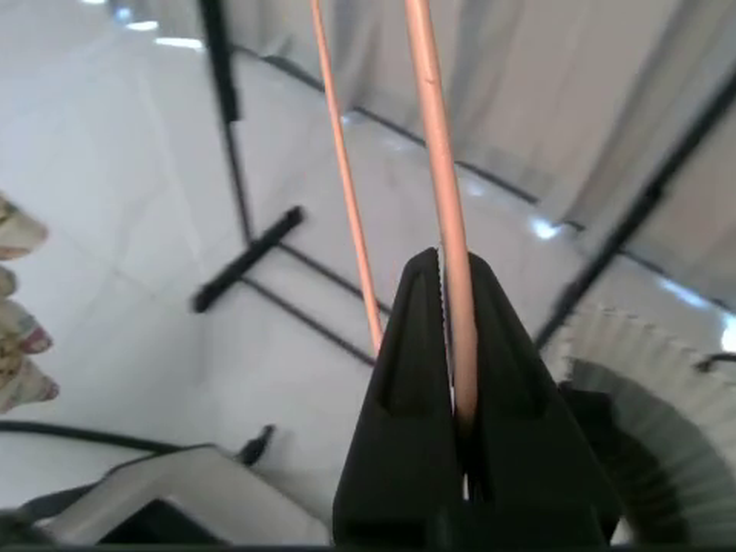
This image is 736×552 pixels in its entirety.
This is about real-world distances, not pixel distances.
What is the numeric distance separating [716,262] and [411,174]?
912 mm

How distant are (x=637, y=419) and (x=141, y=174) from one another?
1428 millimetres

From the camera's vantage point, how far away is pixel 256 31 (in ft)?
5.78

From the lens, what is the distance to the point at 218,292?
4.132ft

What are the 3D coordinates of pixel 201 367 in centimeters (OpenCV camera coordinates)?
(-38.2, 21.1, 117.0)

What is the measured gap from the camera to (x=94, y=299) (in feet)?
4.07

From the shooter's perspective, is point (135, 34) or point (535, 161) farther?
point (135, 34)

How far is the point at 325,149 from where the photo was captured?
5.266 feet

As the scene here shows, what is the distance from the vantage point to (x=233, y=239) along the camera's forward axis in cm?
138.4

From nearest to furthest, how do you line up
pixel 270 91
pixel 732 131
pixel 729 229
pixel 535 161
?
pixel 732 131 < pixel 729 229 < pixel 535 161 < pixel 270 91

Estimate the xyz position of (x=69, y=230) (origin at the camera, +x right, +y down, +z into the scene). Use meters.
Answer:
(-0.782, -0.119, 1.350)

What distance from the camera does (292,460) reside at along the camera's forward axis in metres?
1.07

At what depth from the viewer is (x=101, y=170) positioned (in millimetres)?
1477

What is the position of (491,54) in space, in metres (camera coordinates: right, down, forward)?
(0.334, -0.601, 1.326)

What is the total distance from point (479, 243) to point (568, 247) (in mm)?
284

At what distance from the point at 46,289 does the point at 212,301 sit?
0.40 m

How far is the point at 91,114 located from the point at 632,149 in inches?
62.66

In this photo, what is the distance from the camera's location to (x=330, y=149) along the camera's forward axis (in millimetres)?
1585

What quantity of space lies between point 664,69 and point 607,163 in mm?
279

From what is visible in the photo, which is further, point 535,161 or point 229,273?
point 535,161

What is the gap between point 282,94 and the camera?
5.710 feet

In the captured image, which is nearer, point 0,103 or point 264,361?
point 264,361

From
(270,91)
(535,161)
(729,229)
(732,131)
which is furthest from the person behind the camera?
(270,91)
